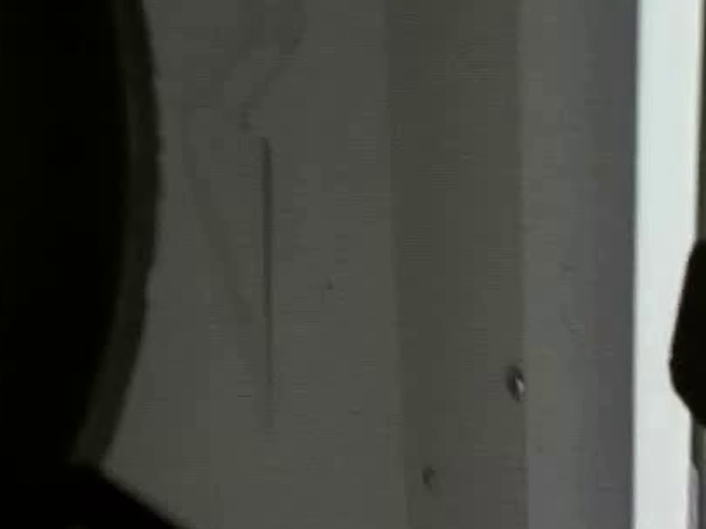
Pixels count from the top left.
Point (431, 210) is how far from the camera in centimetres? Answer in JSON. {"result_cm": 48.6}
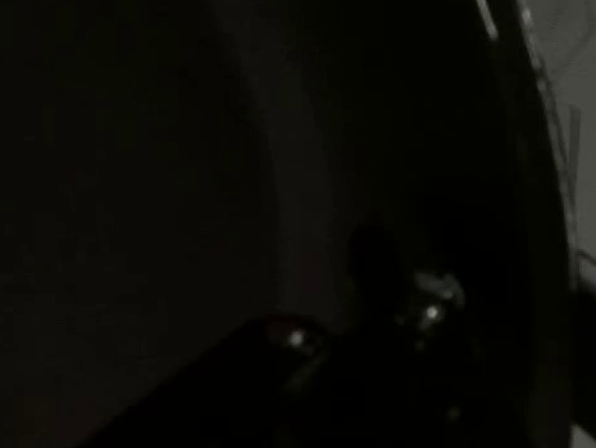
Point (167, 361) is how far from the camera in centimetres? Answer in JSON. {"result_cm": 19.2}
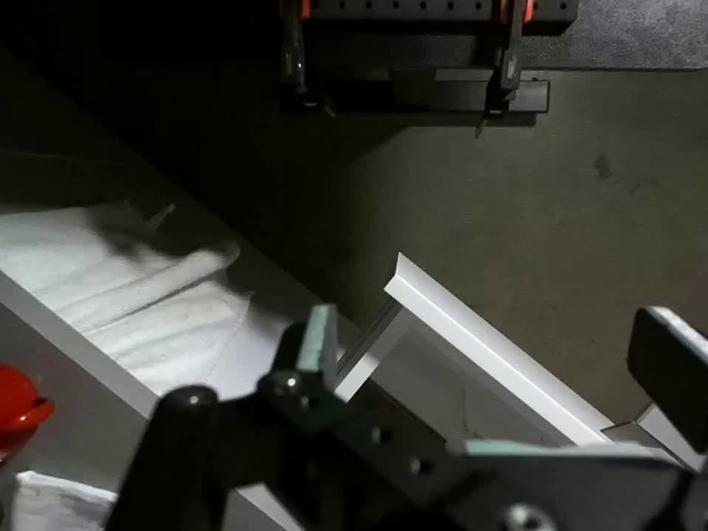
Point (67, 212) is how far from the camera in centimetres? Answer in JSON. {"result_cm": 77.3}
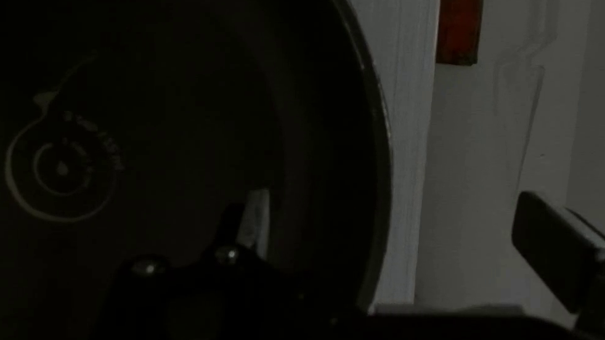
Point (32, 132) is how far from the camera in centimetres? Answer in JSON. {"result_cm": 22.3}
